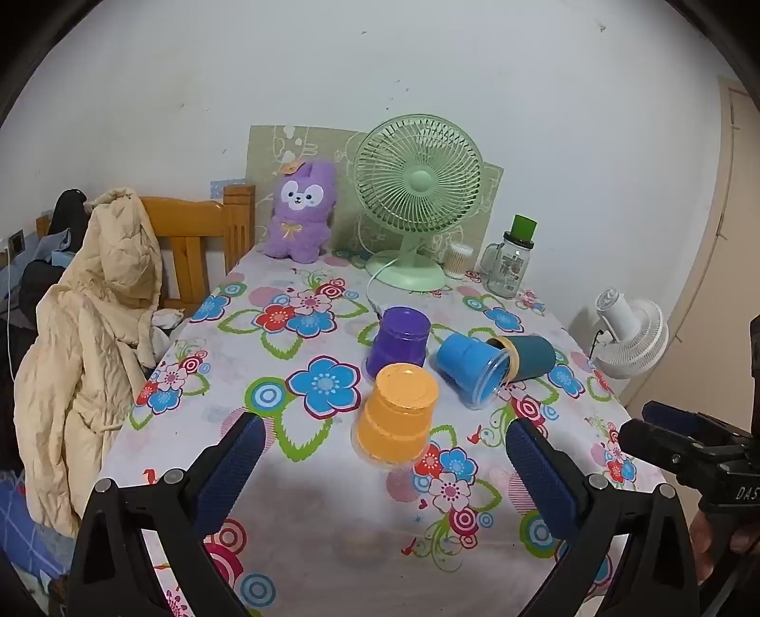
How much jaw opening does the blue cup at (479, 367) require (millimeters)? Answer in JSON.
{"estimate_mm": 64}

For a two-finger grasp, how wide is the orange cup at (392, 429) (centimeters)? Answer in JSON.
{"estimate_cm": 5.9}

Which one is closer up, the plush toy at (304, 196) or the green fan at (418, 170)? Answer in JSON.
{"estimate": "green fan"}

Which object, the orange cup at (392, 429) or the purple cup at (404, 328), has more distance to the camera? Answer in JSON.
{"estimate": "purple cup"}

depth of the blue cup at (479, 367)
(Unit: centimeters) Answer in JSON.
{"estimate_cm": 30.8}

